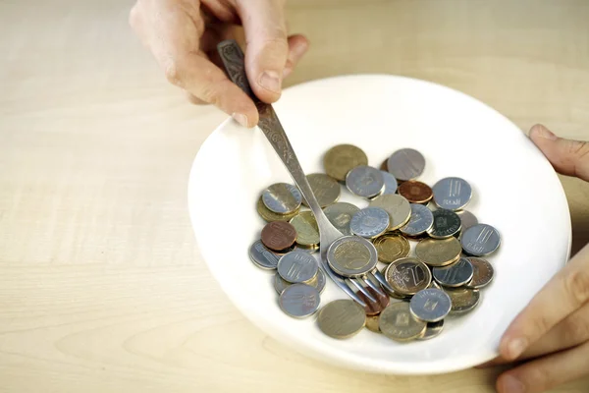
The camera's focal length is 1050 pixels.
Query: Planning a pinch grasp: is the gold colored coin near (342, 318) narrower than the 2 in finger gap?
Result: Yes
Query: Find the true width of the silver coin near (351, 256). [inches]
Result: About 1.0 in
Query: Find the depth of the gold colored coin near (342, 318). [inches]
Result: About 19.8 in
